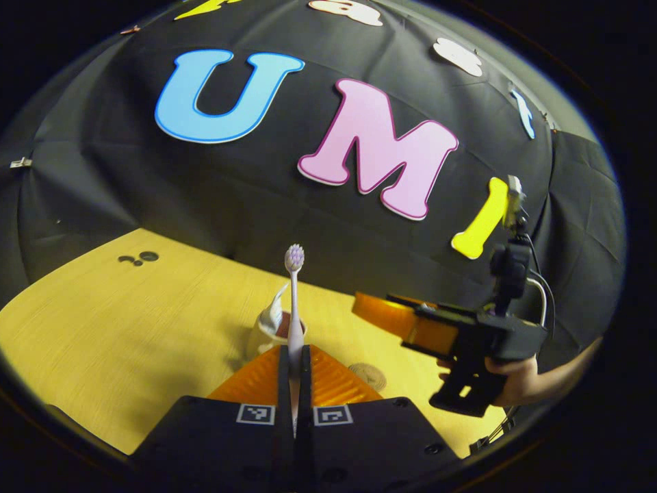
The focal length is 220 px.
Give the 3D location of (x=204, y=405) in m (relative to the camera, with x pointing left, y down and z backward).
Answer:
(0.044, 0.070, -0.052)

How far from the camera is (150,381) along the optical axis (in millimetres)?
159

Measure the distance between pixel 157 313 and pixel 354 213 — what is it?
1.599ft

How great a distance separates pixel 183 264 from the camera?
0.45 m

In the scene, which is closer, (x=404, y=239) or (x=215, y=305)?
(x=215, y=305)

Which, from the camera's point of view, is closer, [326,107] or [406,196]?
[326,107]

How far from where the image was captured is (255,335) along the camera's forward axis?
26.6 centimetres

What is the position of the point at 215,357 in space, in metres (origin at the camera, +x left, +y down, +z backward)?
(0.168, 0.196, -0.264)

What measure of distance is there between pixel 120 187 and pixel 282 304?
565 millimetres

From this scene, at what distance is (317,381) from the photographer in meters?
0.09

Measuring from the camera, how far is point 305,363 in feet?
0.35

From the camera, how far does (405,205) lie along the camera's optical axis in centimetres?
52.4

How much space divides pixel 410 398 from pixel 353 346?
189mm

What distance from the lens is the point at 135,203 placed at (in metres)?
0.41

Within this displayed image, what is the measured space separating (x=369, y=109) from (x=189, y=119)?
399 mm

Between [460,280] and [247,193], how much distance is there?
29.67 inches

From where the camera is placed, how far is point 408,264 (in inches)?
24.62

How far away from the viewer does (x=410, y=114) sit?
408 mm

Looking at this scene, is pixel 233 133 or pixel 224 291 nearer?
pixel 233 133

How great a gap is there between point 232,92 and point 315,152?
24.8 centimetres

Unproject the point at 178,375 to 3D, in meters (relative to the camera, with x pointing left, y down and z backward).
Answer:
(0.195, 0.202, -0.197)
